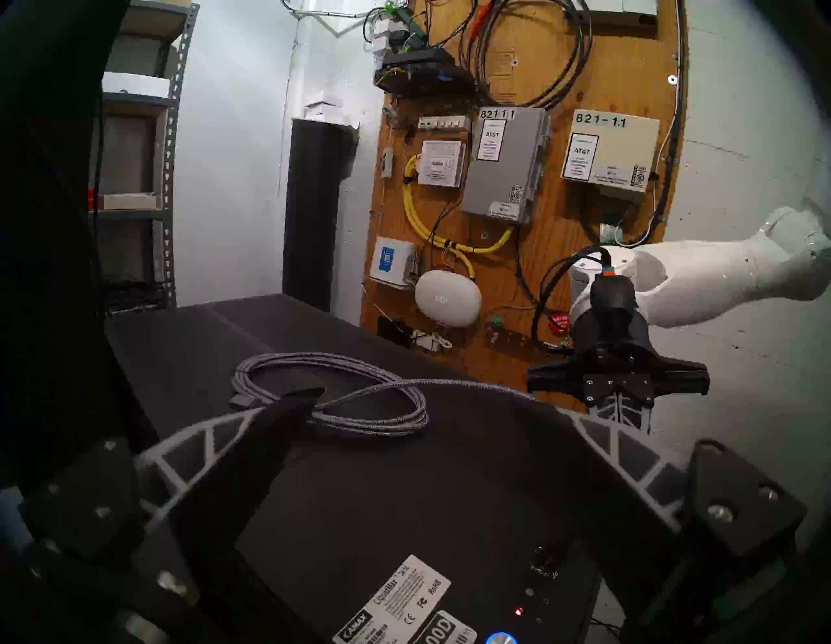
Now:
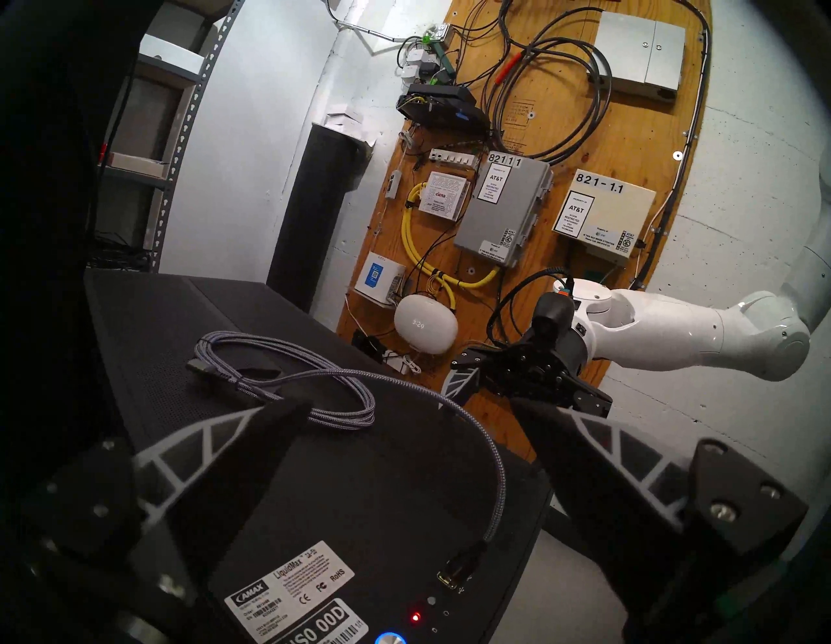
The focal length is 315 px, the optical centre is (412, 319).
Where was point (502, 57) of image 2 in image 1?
[471, 10]
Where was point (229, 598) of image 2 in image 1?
[336, 635]
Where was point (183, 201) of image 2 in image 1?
[183, 227]
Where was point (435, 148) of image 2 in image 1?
[423, 116]
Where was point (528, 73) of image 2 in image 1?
[502, 21]
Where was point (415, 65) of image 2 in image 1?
[383, 37]
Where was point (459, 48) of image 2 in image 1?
[425, 10]
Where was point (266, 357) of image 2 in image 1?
[306, 374]
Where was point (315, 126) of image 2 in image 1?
[295, 121]
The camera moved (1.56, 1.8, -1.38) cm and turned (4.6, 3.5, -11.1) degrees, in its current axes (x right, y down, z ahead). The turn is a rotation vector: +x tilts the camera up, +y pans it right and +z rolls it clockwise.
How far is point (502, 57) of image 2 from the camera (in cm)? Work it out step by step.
In image 1: (471, 10)
Lens distortion: too large to triangulate
Depth ≈ 116.7 cm
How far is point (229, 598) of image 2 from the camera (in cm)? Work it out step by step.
In image 1: (336, 635)
Lens distortion: too large to triangulate
Depth ≈ 12.6 cm
